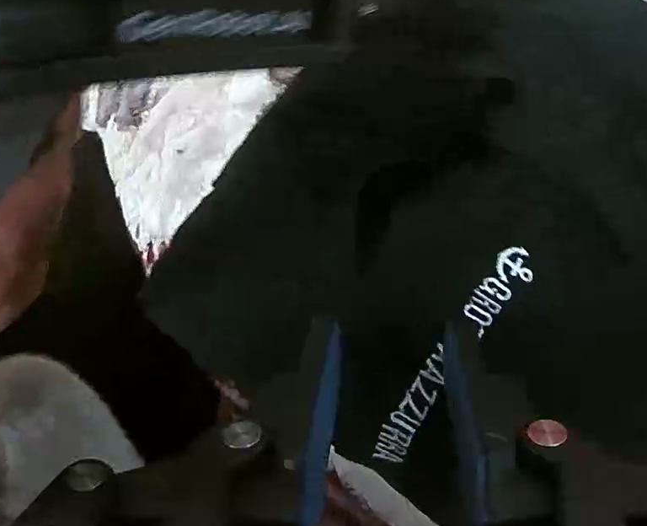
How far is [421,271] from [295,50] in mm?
70

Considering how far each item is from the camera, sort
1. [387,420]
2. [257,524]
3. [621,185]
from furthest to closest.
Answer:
[387,420] > [621,185] > [257,524]

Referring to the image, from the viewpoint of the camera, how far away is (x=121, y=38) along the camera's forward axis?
73 millimetres

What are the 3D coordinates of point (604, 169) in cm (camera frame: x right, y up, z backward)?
(7.2, 2.3, -11.8)

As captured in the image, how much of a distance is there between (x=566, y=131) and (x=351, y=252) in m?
0.07

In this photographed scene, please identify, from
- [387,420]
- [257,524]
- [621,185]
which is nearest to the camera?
[257,524]

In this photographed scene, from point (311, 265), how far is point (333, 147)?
1.56 inches

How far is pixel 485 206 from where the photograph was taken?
0.13 metres

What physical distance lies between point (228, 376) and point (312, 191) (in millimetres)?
63

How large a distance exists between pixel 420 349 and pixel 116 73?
0.10m

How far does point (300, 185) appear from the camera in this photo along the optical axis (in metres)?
0.17

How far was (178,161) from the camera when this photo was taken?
0.28 meters

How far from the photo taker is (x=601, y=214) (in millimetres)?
117

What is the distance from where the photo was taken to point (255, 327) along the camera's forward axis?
6.12 inches

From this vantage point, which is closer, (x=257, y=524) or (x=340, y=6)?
(x=257, y=524)

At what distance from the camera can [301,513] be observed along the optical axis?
0.226ft

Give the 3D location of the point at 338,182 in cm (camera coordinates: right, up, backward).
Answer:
(0.4, 2.5, -15.8)

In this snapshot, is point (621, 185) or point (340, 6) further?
point (621, 185)

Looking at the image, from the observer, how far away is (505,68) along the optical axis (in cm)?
13.5

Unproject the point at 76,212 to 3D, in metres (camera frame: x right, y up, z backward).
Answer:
(-0.172, 0.031, -0.331)

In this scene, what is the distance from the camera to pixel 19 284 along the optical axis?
13.1 cm

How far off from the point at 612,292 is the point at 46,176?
147 millimetres
